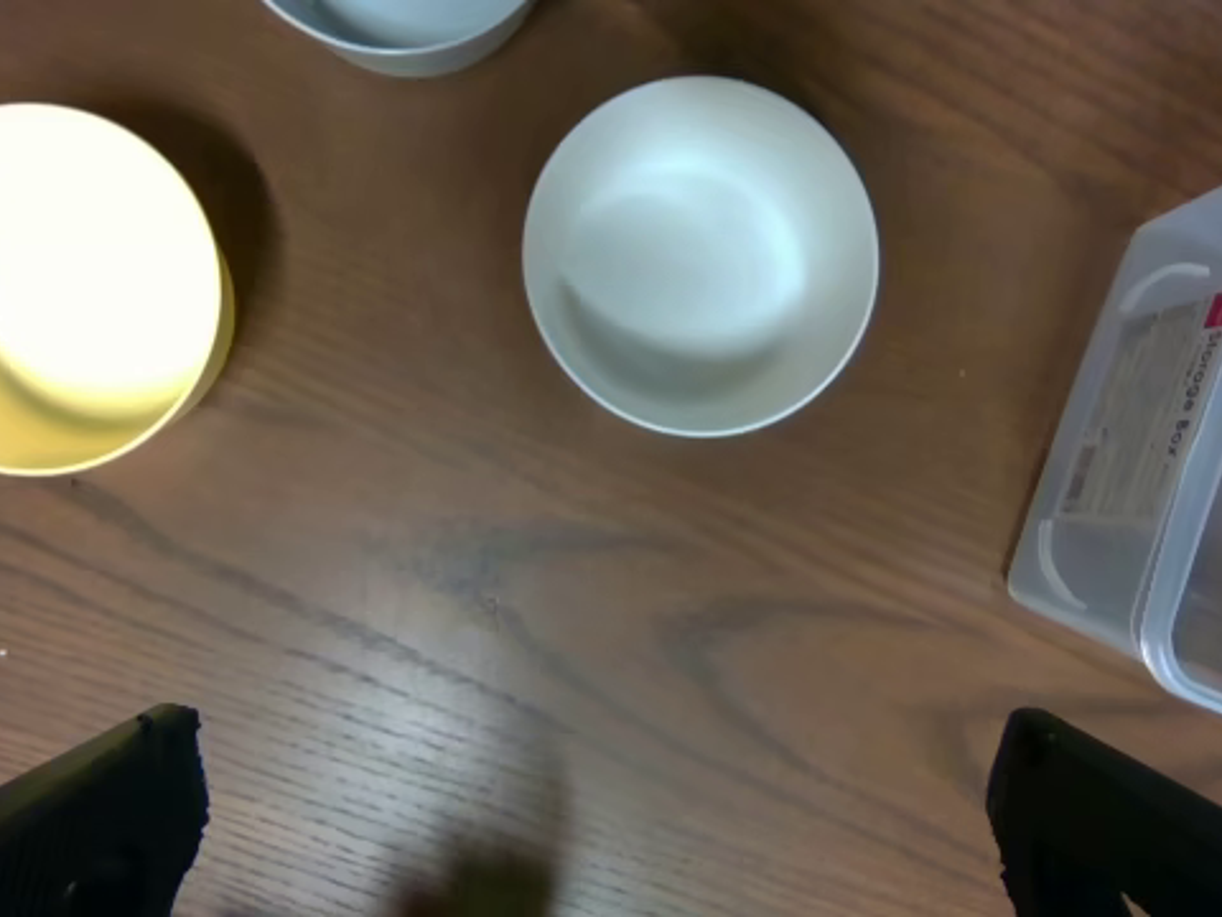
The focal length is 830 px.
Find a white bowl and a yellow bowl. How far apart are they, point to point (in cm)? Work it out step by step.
White bowl: pixel (701, 250), depth ≈ 31.8 cm
Yellow bowl: pixel (34, 281), depth ≈ 30.3 cm
Offset across the image ≈ 24.9 cm
Depth offset = 31.8 - 30.3 = 1.5 cm
Total distance = sqrt(offset across the image^2 + depth offset^2) = sqrt(24.9^2 + 1.5^2) = 24.9 cm
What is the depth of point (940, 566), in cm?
32.8
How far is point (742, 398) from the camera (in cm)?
30.4
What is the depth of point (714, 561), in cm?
32.3
